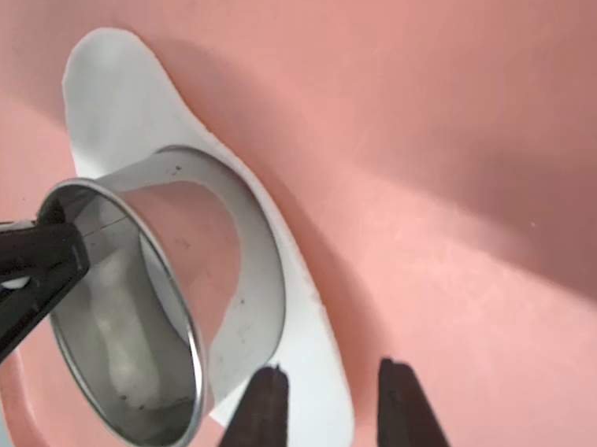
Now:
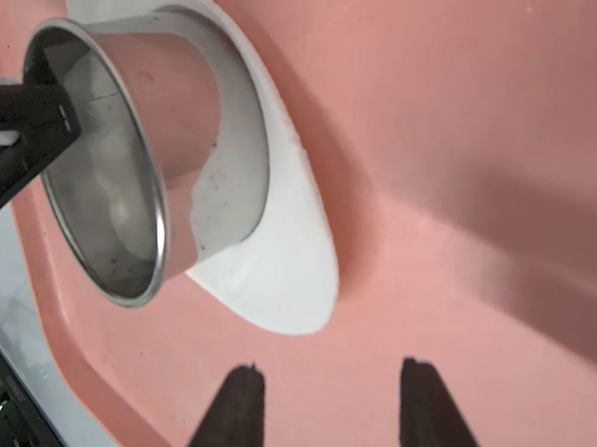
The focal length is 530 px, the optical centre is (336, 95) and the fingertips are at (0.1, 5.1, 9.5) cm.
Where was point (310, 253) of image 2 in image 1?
[328, 399]
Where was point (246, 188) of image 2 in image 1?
[265, 334]
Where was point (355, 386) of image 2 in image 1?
out of view
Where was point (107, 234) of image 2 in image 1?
[112, 367]
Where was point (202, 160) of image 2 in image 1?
[224, 312]
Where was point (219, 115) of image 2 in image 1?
[240, 267]
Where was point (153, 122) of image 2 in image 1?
[191, 289]
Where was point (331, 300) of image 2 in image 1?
[347, 440]
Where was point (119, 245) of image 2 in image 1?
[125, 379]
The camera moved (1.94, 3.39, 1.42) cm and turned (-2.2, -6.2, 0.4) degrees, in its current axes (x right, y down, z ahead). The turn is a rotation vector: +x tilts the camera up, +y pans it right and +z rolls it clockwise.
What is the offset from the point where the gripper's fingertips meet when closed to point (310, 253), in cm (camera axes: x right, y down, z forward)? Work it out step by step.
Match in image 1: (328, 399)
Lens distortion: small, but non-square pixels can throw off triangulation
Depth ~ 13.4 cm
Right of the camera ~ -0.7 cm
Down from the camera ~ 3.7 cm
From the fingertips = (right, down, depth) - fingertips = (-0.7, 3.7, 13.4) - (0.1, 5.1, 9.5) = (-0.8, -1.4, 3.9) cm
Between the fingers? no
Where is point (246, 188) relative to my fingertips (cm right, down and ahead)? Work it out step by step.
Match in image 1: (265, 334)
Lens distortion: small, but non-square pixels can throw off triangulation
Depth ~ 13.4 cm
Right of the camera ~ -2.3 cm
Down from the camera ~ 2.2 cm
From the fingertips = (right, down, depth) - fingertips = (-2.3, 2.2, 13.4) - (0.1, 5.1, 9.5) = (-2.4, -2.9, 3.9) cm
Between the fingers? no
